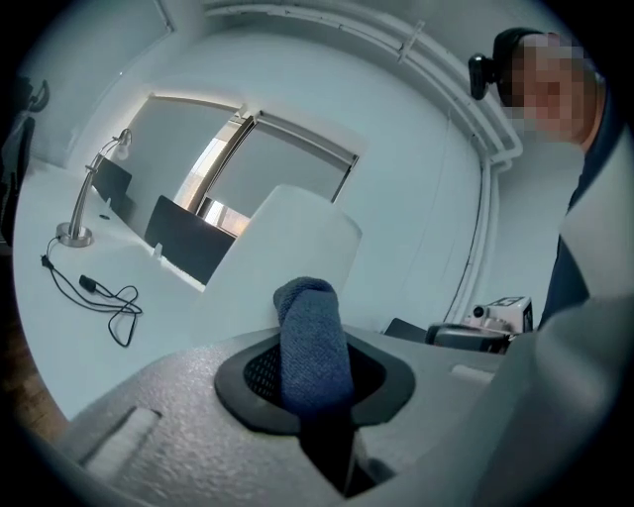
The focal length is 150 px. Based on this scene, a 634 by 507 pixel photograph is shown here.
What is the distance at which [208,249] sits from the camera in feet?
1.79

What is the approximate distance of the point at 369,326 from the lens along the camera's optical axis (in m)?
0.74

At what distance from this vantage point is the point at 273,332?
0.08m

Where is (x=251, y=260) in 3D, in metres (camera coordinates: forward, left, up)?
(0.115, 0.052, -0.007)

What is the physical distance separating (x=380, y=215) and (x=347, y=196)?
8.11 inches

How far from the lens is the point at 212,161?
0.78 m

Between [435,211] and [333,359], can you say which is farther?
[435,211]

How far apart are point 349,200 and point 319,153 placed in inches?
16.23

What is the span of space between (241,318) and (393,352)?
0.11 meters

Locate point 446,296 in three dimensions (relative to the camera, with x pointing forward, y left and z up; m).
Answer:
(0.839, -0.922, -0.318)

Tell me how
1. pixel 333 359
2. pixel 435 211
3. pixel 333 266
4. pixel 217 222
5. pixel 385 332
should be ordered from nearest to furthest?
pixel 333 359 < pixel 333 266 < pixel 385 332 < pixel 435 211 < pixel 217 222

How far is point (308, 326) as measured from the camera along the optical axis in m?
0.07

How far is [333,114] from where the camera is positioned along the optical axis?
67.7cm

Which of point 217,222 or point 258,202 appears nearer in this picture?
point 258,202

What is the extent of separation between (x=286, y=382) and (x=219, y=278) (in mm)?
105

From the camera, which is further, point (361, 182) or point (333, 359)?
point (361, 182)

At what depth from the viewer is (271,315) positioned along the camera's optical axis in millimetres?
114

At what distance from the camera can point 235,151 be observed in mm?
793

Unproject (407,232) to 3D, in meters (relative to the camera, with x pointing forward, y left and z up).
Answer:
(0.763, -0.517, 0.111)

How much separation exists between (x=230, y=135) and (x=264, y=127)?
0.24 metres

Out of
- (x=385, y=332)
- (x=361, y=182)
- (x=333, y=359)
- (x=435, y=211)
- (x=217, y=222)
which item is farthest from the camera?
(x=217, y=222)

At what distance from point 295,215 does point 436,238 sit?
104.0cm

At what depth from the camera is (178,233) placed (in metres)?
0.52
